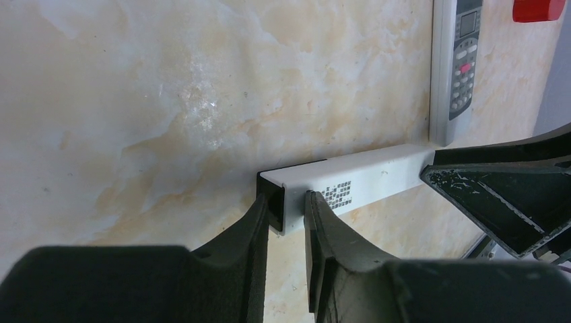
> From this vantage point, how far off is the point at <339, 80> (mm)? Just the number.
177
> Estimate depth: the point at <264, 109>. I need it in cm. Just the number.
14.8
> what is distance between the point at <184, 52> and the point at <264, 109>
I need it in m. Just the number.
0.046
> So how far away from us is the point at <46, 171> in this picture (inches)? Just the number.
3.9
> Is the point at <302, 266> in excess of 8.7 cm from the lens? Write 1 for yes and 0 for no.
1
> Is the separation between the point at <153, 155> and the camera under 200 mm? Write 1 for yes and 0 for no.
1
